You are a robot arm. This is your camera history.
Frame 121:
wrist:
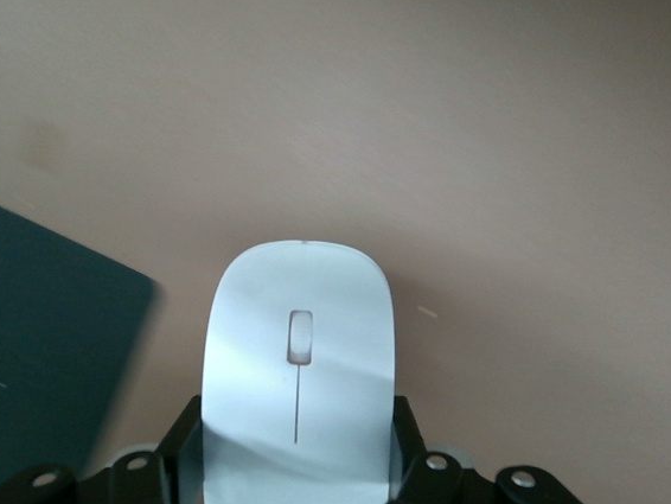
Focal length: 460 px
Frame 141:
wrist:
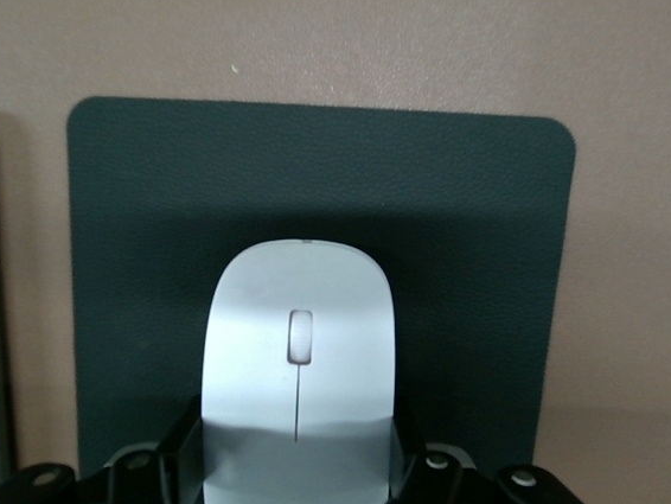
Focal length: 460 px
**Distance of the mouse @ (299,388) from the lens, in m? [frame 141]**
about 0.133 meters

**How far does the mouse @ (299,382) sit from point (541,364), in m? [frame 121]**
about 0.201 meters

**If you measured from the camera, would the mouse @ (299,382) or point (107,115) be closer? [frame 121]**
the mouse @ (299,382)

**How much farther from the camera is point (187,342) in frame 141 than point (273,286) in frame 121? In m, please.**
0.022 meters

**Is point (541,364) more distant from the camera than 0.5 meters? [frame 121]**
nope

